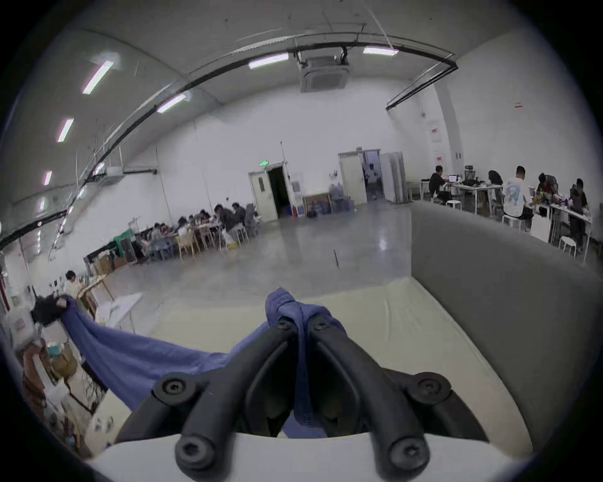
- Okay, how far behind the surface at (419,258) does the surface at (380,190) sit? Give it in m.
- 6.06 meters
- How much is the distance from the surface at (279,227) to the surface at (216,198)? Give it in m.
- 3.29 meters
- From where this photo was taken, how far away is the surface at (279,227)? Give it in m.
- 5.92 meters
